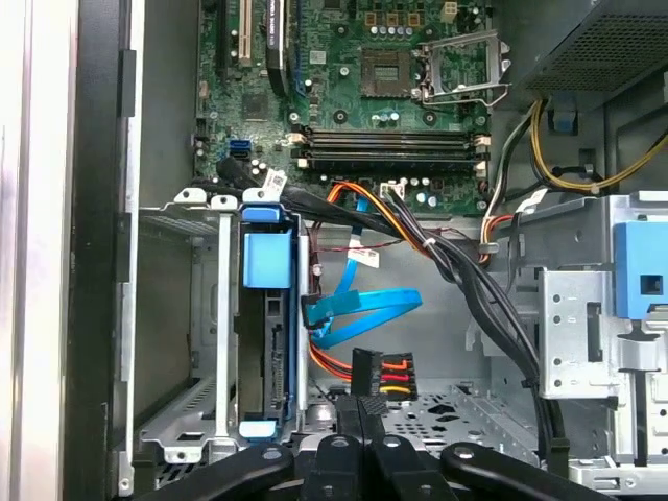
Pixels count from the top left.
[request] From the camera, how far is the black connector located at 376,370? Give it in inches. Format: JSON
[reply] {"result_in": 6.8}
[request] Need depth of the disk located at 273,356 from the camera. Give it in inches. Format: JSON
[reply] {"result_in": 7.9}
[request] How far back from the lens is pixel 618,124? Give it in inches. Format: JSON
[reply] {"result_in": 13.6}
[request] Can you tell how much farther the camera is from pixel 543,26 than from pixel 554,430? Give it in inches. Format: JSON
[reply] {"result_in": 2.5}
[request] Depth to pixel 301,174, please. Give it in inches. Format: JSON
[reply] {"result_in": 13.4}
